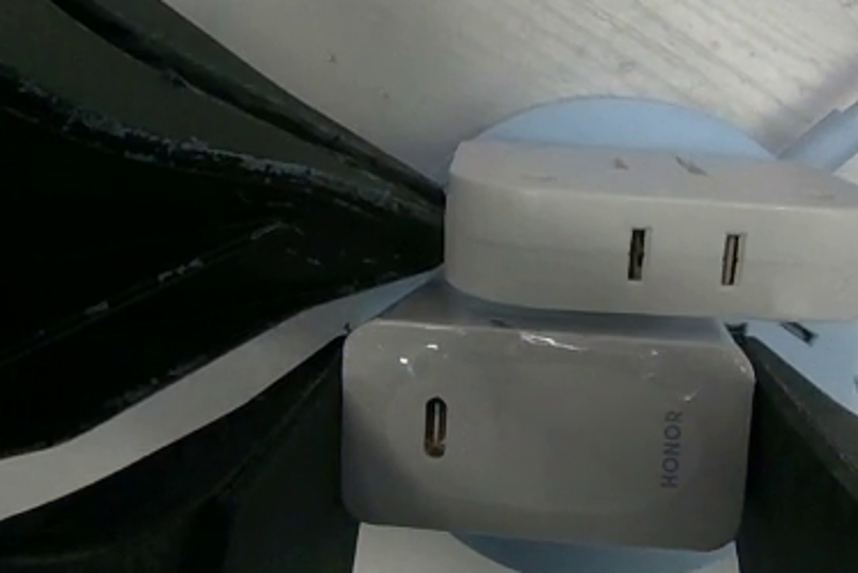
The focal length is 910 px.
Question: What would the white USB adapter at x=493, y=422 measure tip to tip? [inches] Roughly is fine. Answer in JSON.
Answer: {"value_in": 2}

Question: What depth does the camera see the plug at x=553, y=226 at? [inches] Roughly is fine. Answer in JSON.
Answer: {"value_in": 5}

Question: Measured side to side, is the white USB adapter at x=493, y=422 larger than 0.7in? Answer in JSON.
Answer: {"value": true}

